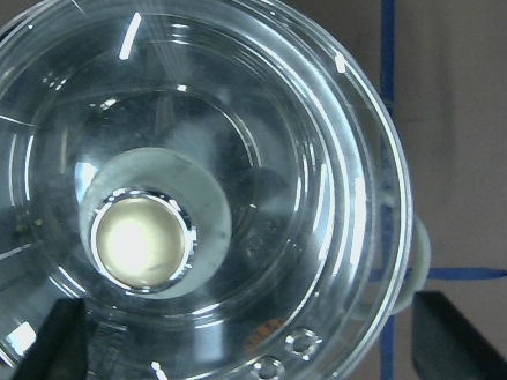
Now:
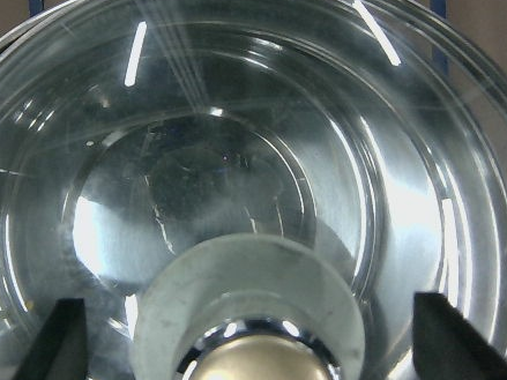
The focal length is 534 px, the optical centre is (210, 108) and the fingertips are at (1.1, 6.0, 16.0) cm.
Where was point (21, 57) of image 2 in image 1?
[34, 26]
